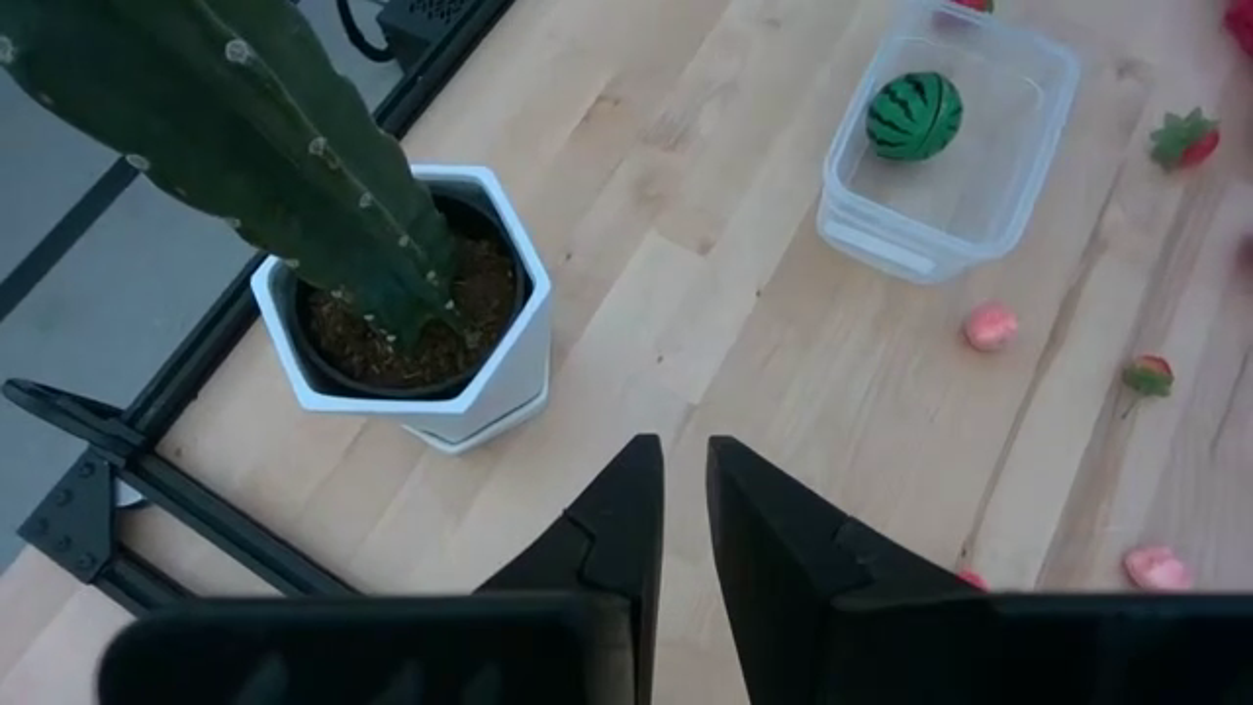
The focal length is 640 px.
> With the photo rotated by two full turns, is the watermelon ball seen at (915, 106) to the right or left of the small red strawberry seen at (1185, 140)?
left
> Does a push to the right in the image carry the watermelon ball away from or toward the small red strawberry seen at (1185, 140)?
toward
